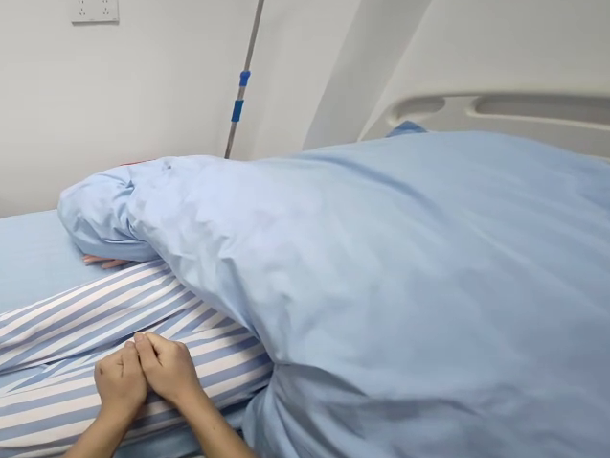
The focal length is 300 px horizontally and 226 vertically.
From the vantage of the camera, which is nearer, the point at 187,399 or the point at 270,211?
the point at 187,399

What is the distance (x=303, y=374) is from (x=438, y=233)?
0.737ft

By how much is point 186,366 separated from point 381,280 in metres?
0.234

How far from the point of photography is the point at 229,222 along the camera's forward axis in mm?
404

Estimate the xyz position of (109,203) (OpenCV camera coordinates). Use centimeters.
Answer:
(-33.5, -7.5, 50.9)

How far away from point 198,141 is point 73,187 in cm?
94.9

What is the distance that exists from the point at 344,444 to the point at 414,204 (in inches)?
12.88

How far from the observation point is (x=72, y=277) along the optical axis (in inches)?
23.40

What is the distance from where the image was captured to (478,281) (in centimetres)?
36.9

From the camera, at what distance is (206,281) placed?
390 mm

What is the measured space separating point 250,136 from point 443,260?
50.33 inches

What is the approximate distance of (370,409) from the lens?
0.304 meters

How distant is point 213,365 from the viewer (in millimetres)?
397

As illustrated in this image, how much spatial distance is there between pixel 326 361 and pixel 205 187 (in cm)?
32.3

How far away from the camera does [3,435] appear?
0.719 feet

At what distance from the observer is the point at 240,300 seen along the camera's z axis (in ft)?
1.217

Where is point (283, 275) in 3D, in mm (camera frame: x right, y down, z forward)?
(-17, 63, 350)

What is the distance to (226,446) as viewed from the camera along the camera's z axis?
0.296m

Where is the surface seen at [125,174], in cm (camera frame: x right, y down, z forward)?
(-35.1, -17.1, 59.9)
